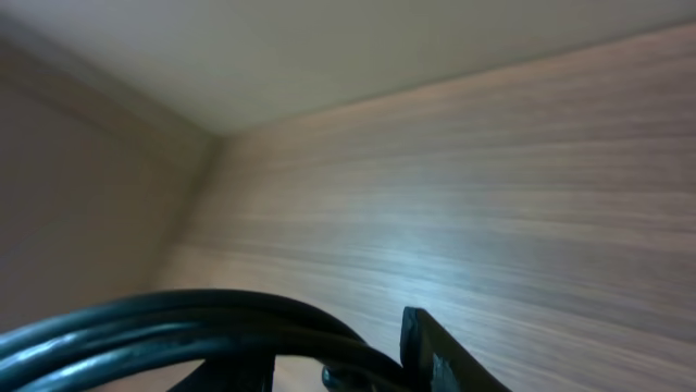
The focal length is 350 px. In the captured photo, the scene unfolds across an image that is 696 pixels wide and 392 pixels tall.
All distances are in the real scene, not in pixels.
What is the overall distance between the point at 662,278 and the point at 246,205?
56.3cm

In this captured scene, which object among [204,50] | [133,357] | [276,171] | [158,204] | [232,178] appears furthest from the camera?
[158,204]

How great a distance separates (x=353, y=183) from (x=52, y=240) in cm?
64.1

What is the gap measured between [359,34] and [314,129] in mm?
212

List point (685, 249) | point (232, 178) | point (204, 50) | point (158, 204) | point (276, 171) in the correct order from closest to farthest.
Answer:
1. point (685, 249)
2. point (204, 50)
3. point (276, 171)
4. point (232, 178)
5. point (158, 204)

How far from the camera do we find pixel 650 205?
0.761 feet

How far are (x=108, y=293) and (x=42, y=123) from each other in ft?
1.198

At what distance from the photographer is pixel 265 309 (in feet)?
0.256

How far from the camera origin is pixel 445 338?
0.074 meters

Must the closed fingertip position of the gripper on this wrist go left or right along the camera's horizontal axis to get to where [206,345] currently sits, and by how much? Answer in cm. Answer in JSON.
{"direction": "left", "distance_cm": 2.6}

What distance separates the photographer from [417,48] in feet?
1.253

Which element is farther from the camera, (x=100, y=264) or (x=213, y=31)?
(x=100, y=264)

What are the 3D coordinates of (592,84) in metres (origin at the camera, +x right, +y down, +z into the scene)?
(0.207, -0.093, 0.292)

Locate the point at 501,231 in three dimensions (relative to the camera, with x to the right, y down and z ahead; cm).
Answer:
(13.2, 3.0, 29.4)

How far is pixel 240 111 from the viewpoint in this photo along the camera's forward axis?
27.64 inches

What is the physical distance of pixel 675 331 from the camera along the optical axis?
0.201 m

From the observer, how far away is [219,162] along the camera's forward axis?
0.820 metres

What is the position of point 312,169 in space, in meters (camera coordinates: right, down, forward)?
(-0.048, -0.039, 0.535)

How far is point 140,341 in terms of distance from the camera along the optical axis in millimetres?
64

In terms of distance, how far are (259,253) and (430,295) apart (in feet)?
1.001

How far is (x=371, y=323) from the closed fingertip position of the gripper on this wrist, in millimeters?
268

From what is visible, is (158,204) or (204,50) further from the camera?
(158,204)

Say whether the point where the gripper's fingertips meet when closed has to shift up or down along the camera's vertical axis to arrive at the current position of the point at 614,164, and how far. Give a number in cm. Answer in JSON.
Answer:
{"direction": "up", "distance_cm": 5.7}

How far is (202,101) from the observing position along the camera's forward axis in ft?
2.348

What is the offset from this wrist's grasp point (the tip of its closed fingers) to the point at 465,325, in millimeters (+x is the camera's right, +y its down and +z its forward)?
(98, 70, 188)

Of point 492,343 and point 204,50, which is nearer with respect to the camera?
point 492,343

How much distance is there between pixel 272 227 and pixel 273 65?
0.239 metres
